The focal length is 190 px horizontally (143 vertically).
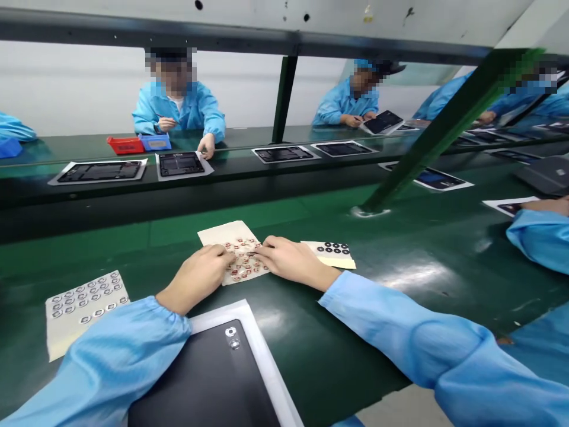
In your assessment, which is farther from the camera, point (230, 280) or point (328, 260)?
point (328, 260)

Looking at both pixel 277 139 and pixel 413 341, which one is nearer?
pixel 413 341

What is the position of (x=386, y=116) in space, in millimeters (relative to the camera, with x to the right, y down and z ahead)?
(667, -867, 1407)

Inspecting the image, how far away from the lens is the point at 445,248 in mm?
532

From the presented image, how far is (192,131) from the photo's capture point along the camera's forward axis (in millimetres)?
1096

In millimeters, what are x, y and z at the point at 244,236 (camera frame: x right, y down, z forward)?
(-99, 74, 447)

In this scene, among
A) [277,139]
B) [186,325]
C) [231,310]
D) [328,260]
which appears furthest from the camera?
[277,139]

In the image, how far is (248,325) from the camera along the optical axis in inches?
11.45

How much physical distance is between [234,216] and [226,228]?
59 mm

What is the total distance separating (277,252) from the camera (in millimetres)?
338

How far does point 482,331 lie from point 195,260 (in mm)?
419

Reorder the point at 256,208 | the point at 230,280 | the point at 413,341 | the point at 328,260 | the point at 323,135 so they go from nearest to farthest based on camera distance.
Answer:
the point at 413,341 < the point at 230,280 < the point at 328,260 < the point at 256,208 < the point at 323,135

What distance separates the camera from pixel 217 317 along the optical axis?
0.289 m

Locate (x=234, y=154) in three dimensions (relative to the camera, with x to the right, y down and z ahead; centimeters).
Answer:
(-29.2, -44.5, 105.6)

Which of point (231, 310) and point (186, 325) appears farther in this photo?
point (231, 310)

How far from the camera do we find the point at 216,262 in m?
0.298

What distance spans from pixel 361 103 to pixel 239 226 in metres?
1.551

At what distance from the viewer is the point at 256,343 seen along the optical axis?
27.3 cm

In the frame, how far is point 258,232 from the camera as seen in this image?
46.6 centimetres

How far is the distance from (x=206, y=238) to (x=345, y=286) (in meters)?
0.313

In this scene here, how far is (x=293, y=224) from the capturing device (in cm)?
50.9

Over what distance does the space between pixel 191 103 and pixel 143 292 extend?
1164mm

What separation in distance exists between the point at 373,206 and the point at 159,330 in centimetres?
59.0
